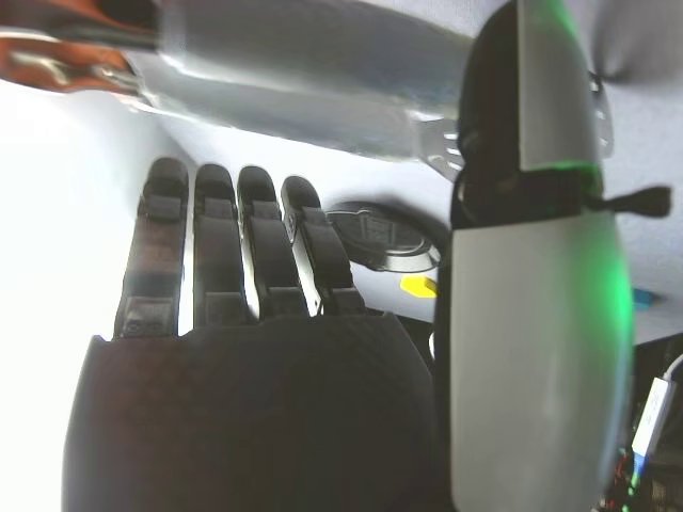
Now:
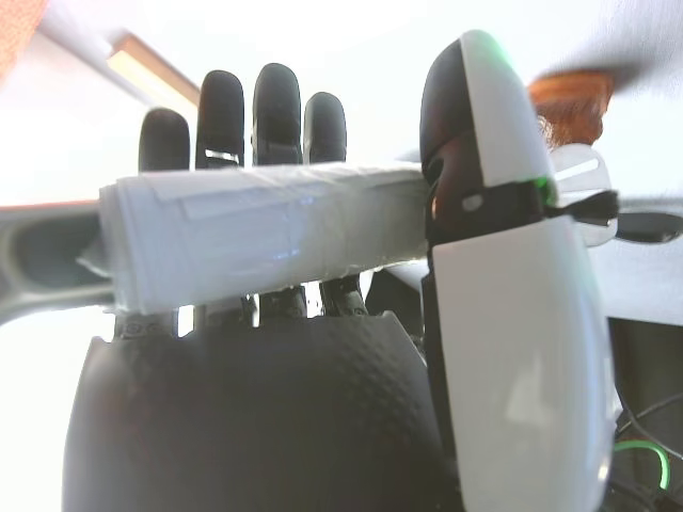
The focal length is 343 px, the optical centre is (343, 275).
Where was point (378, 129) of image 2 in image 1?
[367, 174]
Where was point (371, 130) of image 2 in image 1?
[362, 173]
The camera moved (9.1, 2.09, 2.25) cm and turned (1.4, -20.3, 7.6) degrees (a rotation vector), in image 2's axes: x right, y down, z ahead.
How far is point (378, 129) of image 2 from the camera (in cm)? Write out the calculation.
Match in image 1: (367, 174)
Lens distortion: small
Corrected for the turn = (367, 174) rotated by (-1.4, 20.3, -7.6) degrees = (482, 164)
Disparity in x = 482 - 378 = 104 px
Pixels from centre = 482 - 343 = 139 px
Depth = (focal length * move right - pixels from centre * move ahead) / disparity = (343 * 9.1 - 139 * 2.25) / 104 = (3121.3 - 312.75) / 104 = 2808.55 / 104 = 27.0 cm
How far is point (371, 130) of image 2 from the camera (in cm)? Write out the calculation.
Match in image 1: (362, 173)
Lens distortion: small
Corrected for the turn = (362, 173) rotated by (-1.4, 20.3, -7.6) degrees = (476, 164)
Disparity in x = 476 - 371 = 105 px
Pixels from centre = 476 - 343 = 133 px
Depth = (focal length * move right - pixels from centre * move ahead) / disparity = (343 * 9.1 - 133 * 2.25) / 105 = (3121.3 - 299.25) / 105 = 2822.05 / 105 = 26.9 cm
